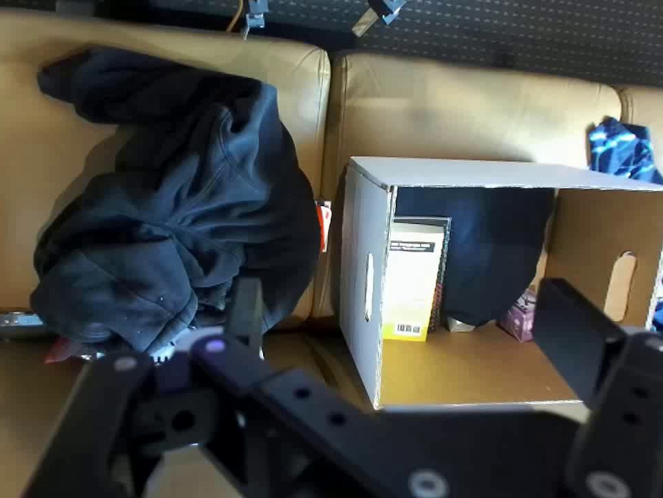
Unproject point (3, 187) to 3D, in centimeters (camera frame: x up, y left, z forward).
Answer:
(9.0, 48.4, 72.6)

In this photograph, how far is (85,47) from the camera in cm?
73.6

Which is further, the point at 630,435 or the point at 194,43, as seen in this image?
the point at 194,43

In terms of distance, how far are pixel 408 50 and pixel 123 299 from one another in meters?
0.71

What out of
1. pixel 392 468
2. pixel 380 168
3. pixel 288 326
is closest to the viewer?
pixel 392 468

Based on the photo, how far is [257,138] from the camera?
65.2cm

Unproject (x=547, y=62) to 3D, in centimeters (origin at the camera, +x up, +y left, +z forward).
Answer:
(38.4, -44.4, 107.1)

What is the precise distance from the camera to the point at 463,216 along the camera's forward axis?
87.7cm

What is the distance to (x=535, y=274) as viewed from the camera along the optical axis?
963 mm

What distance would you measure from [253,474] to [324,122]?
0.82 meters

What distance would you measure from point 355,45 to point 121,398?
950 millimetres

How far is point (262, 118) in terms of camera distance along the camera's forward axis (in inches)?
26.49

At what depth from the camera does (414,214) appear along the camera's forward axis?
854mm

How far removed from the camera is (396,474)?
0.07 meters

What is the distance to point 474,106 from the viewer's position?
0.92 metres

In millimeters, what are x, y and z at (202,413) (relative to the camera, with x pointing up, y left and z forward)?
(-38, 29, 114)

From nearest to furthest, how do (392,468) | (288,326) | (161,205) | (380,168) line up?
1. (392,468)
2. (161,205)
3. (380,168)
4. (288,326)

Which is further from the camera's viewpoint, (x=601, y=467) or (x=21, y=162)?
(x=21, y=162)

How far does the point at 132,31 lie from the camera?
0.76 m

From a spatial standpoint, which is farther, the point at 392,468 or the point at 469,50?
the point at 469,50

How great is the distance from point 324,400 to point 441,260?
31.87 inches

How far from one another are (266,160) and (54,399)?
0.42 m

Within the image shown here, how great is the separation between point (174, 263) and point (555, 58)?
0.89 meters
